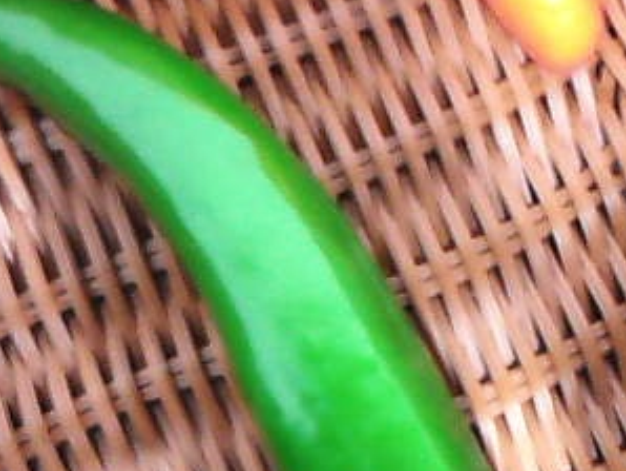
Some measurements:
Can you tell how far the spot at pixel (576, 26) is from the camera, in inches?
Roughly 5.9 in.
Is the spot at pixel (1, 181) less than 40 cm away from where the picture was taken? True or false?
true
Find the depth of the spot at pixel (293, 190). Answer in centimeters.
Roughly 13.3 cm.
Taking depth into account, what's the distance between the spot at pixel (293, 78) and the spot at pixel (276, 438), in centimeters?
Approximately 6.3 cm.
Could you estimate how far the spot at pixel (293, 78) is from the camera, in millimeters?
It's about 162 mm away.
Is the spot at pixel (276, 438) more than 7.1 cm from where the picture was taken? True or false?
true
